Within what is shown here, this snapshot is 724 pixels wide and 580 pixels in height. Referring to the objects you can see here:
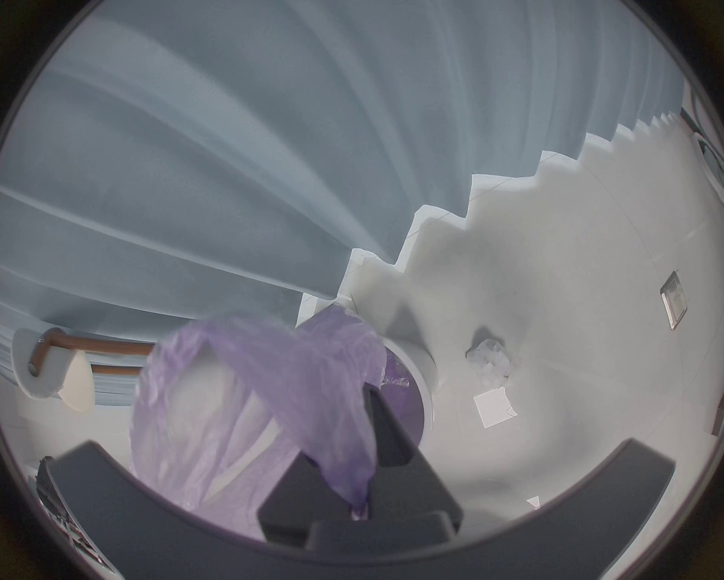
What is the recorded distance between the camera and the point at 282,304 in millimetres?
538

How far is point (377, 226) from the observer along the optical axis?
0.337 m

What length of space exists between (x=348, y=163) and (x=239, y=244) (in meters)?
0.209

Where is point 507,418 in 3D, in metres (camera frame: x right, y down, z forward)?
(0.320, 0.275, 0.310)

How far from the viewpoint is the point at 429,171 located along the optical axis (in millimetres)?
320

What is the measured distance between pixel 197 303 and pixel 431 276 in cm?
54.1

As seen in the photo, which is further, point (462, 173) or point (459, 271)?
point (459, 271)

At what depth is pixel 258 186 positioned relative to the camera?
0.889ft

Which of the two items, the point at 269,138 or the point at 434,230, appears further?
the point at 434,230

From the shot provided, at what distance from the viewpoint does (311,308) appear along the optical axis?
63.5 cm

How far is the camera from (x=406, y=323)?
1.539 ft

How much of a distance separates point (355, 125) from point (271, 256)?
0.256 m

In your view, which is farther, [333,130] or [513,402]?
[513,402]

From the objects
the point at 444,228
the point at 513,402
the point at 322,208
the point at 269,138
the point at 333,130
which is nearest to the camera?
the point at 269,138

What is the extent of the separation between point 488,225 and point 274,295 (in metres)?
0.584

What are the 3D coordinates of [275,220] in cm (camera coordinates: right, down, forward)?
(-15.1, -12.5, 31.9)

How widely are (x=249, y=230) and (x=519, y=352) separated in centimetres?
57.4

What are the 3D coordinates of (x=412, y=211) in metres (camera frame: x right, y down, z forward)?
(0.125, -0.191, 0.437)

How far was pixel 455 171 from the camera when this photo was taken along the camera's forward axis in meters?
0.280

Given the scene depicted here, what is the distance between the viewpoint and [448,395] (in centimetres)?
38.7

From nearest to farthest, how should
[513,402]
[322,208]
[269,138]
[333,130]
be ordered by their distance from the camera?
[269,138] → [333,130] → [322,208] → [513,402]

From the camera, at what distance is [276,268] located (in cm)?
35.0

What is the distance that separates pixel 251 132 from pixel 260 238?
7.83 inches
